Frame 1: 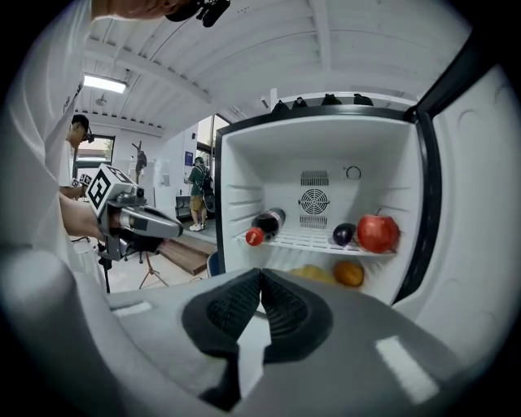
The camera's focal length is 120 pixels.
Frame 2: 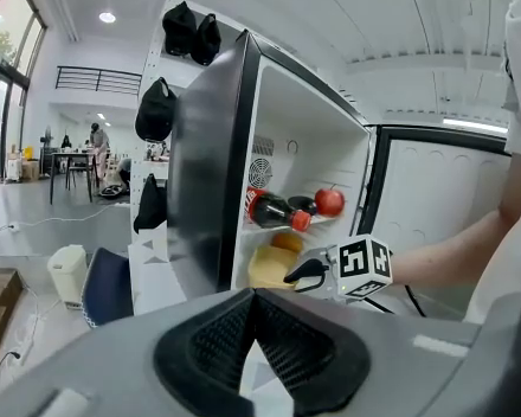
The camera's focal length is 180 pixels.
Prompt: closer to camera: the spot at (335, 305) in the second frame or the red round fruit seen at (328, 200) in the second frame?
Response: the spot at (335, 305) in the second frame

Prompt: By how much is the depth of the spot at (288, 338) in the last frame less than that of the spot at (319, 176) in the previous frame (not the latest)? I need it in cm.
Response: 29.0 cm

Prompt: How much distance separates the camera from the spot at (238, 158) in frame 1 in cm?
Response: approx. 28.9 cm

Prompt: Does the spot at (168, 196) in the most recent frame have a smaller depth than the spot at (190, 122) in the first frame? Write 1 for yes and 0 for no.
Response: 1

